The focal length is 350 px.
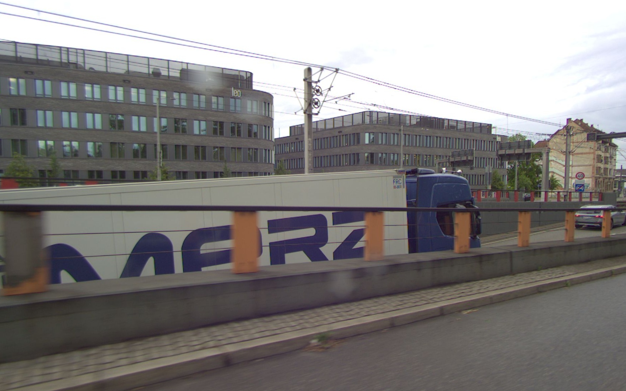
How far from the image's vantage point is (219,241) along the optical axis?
17.8ft

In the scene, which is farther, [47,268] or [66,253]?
[66,253]

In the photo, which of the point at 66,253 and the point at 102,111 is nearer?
the point at 66,253

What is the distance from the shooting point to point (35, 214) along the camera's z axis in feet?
13.9

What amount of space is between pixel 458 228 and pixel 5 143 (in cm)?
5557

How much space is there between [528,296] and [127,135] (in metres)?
52.0

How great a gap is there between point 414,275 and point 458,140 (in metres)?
76.6

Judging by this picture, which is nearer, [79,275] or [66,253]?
[66,253]

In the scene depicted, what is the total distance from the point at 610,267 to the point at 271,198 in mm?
8181

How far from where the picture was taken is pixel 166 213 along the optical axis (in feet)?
16.5

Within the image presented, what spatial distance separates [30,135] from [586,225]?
58.3 m

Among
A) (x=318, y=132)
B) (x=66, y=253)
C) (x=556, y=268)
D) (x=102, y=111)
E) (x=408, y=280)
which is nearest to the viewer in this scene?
(x=66, y=253)

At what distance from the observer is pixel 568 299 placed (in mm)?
6080

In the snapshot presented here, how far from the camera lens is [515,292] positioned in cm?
595

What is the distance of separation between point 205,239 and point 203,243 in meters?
0.07

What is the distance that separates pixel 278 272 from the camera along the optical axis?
19.6 ft

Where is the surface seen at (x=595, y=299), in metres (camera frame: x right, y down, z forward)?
(4.95, 1.75, 6.17)

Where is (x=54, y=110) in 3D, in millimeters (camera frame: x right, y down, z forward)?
(-32813, -10412, 44936)

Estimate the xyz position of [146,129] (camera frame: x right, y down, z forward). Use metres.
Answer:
(-23.04, -8.82, 49.05)

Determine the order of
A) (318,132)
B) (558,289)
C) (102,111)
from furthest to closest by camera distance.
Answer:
(318,132) > (102,111) > (558,289)

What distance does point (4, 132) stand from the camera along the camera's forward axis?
43493mm

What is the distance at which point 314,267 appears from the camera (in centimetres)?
636

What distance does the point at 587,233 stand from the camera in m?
20.9
